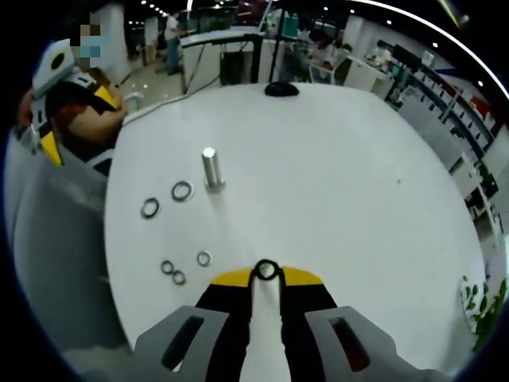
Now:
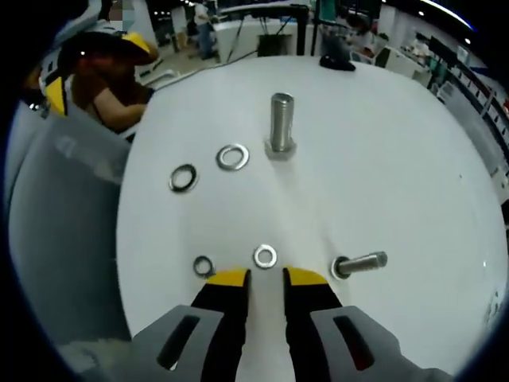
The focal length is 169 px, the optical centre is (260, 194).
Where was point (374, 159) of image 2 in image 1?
[293, 182]
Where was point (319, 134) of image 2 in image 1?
[247, 167]
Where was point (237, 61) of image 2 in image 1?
[193, 94]
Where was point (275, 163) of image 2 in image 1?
[211, 196]
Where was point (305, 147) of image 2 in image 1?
[235, 180]
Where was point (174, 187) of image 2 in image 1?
[145, 215]
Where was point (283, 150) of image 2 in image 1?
[217, 185]
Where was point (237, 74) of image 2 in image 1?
[190, 110]
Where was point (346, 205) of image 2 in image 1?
[263, 222]
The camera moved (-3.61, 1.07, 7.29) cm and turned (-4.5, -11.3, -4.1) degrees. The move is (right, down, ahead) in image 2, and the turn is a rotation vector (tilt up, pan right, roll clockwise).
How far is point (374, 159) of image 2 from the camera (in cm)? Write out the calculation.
In image 1: (293, 182)
Lens distortion: too large to triangulate
Depth by eye ≈ 17.0 cm
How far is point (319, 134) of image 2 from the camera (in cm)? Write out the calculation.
In image 1: (247, 167)
Lens distortion: too large to triangulate
Depth by eye ≈ 19.0 cm
